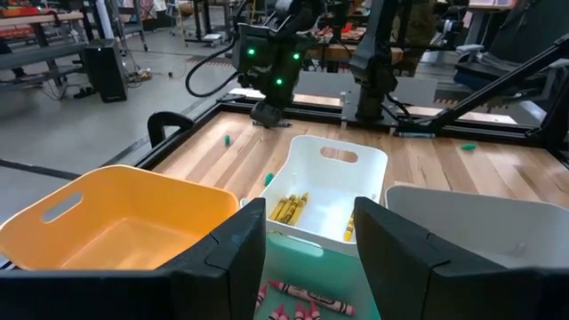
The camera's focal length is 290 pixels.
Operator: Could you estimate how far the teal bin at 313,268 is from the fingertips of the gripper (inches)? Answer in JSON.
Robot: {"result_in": 8.1}
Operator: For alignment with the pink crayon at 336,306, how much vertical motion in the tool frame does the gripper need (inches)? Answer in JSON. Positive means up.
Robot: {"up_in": -7.2}
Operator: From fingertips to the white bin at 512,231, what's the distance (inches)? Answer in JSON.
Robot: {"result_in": 13.4}
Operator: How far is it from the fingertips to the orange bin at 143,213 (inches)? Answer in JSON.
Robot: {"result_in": 13.5}
